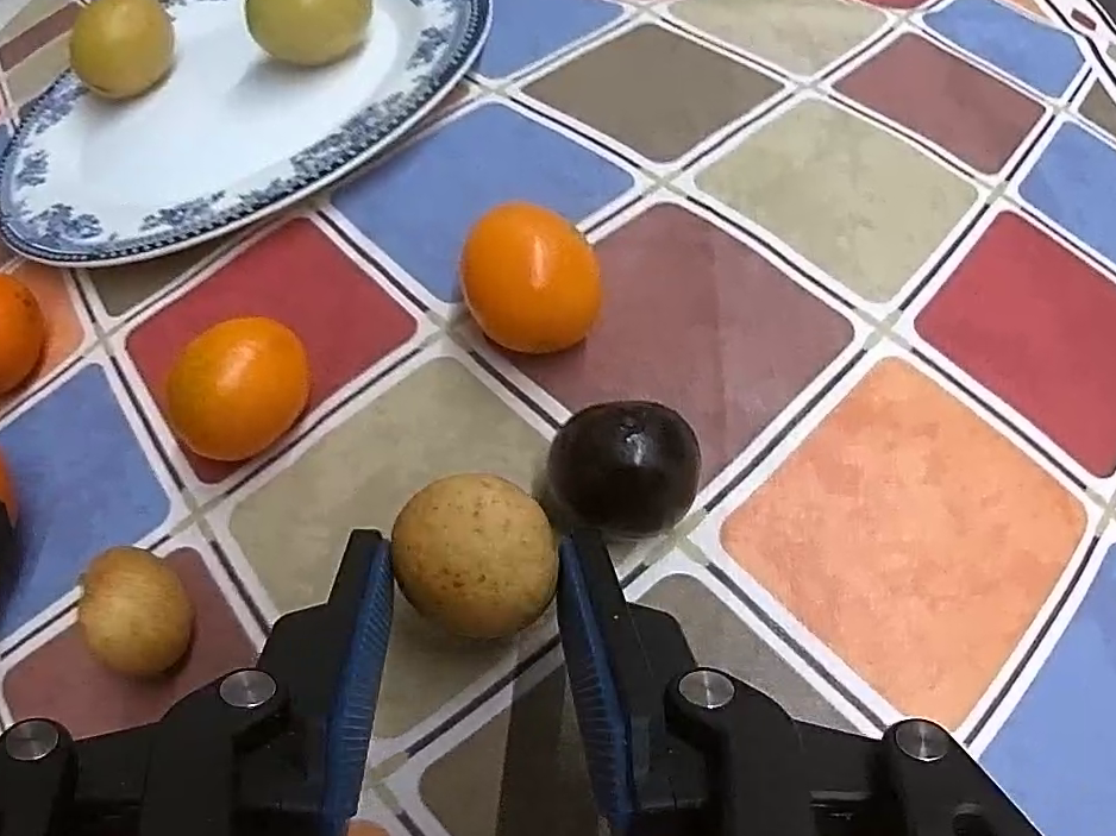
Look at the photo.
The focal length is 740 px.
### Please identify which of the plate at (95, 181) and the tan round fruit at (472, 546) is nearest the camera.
Going with the tan round fruit.

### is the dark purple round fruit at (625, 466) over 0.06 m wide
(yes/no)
No

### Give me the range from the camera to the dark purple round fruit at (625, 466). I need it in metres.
I'd estimate 0.13 m.

